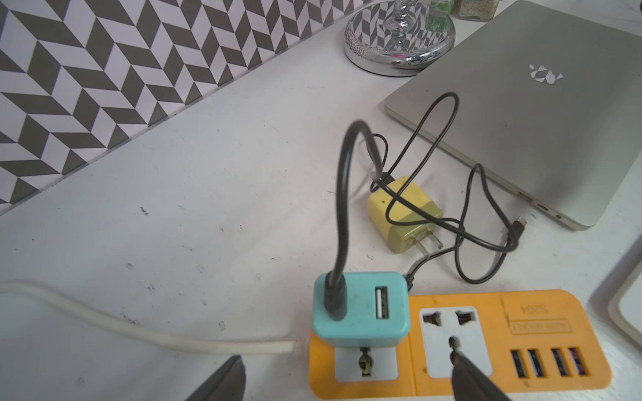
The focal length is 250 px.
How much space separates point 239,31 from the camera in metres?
0.35

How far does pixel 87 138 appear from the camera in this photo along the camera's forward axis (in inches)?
11.62

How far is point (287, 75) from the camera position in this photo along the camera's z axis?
0.34m

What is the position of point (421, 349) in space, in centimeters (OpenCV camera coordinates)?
(5.5, 7.7, 12.9)

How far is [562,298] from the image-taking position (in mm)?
134

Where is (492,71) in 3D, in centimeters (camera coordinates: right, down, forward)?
(19.2, -13.5, 27.6)

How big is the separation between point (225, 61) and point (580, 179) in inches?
16.17

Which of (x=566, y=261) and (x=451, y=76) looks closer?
(x=566, y=261)

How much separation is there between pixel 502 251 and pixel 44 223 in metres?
0.41

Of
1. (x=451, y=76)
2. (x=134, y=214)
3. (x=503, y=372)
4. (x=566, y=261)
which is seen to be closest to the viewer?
(x=503, y=372)

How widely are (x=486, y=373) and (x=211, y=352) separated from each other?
0.17m

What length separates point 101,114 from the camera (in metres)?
0.29

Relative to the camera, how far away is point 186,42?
1.037 feet

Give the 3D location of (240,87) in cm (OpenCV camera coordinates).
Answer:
(-10.4, -13.7, 33.6)

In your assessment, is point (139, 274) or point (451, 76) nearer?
point (139, 274)

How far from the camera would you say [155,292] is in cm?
19.6

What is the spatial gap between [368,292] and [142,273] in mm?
194

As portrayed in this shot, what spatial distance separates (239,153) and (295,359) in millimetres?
196

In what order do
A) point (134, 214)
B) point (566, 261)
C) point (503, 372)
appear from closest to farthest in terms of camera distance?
point (503, 372), point (566, 261), point (134, 214)

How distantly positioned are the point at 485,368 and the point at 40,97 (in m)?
0.42

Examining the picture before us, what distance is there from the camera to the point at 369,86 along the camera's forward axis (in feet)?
1.00

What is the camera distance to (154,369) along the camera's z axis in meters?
0.17
